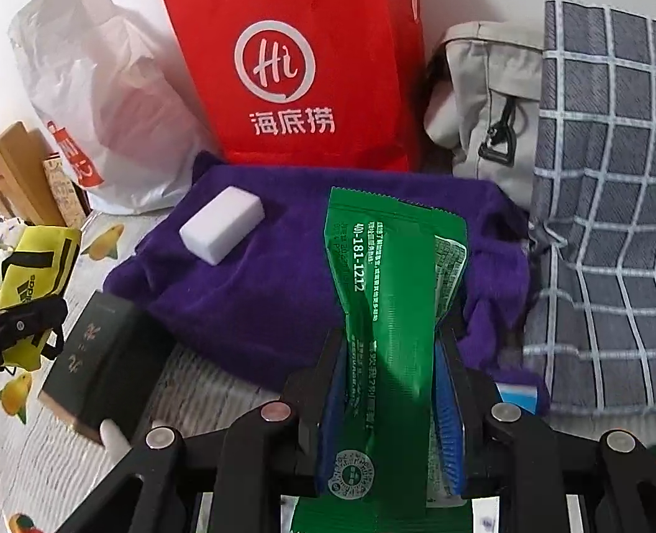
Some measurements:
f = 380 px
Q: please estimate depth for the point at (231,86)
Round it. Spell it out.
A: Thirty-five centimetres
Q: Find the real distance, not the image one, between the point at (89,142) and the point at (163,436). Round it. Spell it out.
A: Forty-one centimetres
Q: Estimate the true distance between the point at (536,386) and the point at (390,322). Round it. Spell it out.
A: Thirteen centimetres
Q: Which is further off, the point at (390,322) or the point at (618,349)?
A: The point at (618,349)
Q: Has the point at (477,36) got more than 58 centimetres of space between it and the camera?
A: Nope
